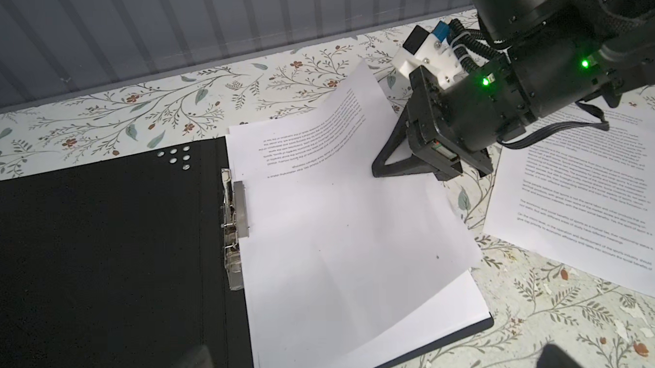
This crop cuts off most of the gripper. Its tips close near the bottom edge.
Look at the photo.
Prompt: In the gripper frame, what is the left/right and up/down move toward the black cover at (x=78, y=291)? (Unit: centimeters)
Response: 27.3 to the left and 13.9 down

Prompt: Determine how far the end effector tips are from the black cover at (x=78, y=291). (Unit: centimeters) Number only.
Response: 35.1

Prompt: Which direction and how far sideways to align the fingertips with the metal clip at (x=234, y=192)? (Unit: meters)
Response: 0.148 to the left

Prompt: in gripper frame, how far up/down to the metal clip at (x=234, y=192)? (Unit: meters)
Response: 0.087 down

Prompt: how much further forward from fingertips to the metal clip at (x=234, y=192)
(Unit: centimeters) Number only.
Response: 25.4

